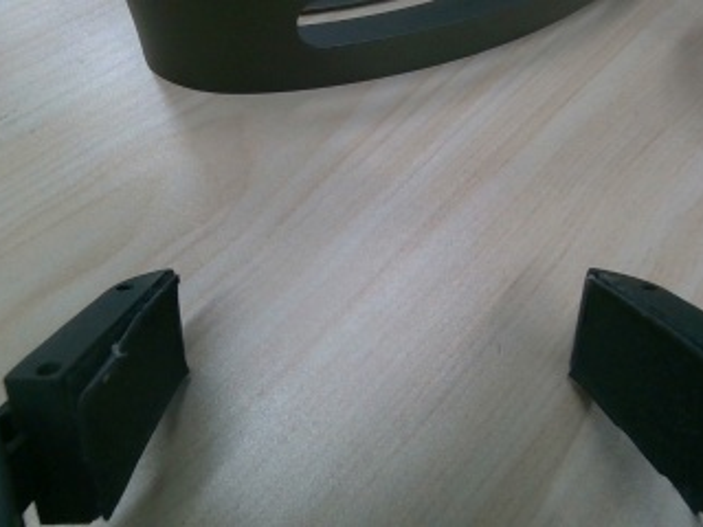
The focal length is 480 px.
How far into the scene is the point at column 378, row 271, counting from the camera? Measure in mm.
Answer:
Somewhere near 113 mm.
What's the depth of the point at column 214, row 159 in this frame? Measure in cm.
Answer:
12.7 cm from the camera.
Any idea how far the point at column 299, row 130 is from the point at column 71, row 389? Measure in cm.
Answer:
Somewhere around 9.4 cm.
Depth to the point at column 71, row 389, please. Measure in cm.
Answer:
Close to 5.9 cm.
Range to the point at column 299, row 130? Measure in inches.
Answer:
5.2 in, roughly.
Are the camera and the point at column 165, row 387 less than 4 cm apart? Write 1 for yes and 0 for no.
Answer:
0
